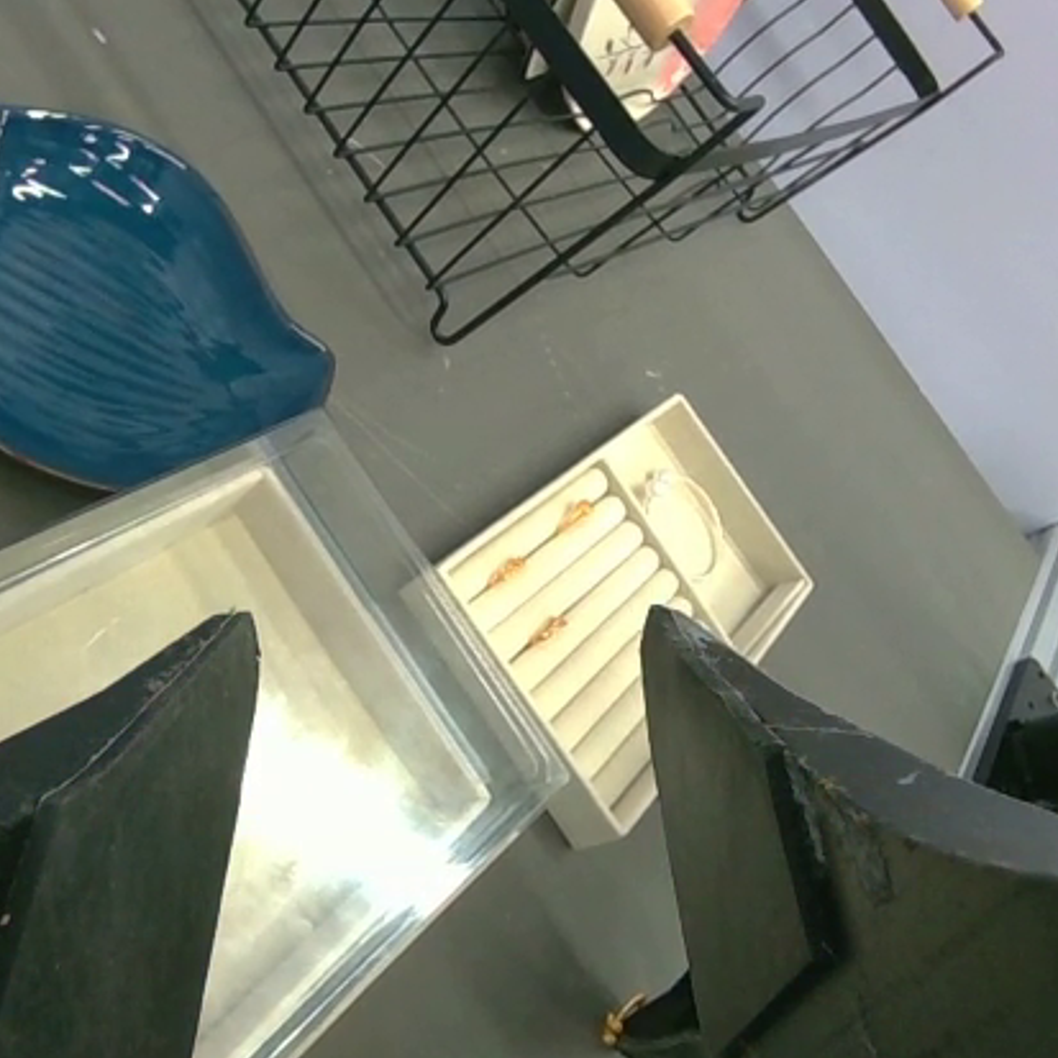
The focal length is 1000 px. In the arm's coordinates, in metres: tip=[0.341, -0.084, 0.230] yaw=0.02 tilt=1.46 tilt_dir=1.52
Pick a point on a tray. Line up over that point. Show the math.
Tray: at (400, 769)
Spot straight below the gripper: (75, 892)
Error right in the picture ≈ 0.085 m
Error up in the picture ≈ 0.040 m
Picture right, in the arm's axes = (cos(yaw), sin(yaw)) = (cos(0.02), sin(0.02)) = (1.000, 0.020)
Picture up, in the arm's axes = (-sin(yaw), cos(yaw)) = (-0.020, 1.000)
Move = error right * picture right + error up * picture up = 0.085 * (1.000, 0.020) + 0.040 * (-0.020, 1.000) = (0.084, 0.042) m
Goal = tip + move = (0.341, -0.084) + (0.084, 0.042) = (0.425, -0.042) m
Distance to move = sqrt(0.084^2 + 0.042^2) = 0.094 m
Lined up before the move (within 0.02 m)? 0.094 >= 0.02, so no
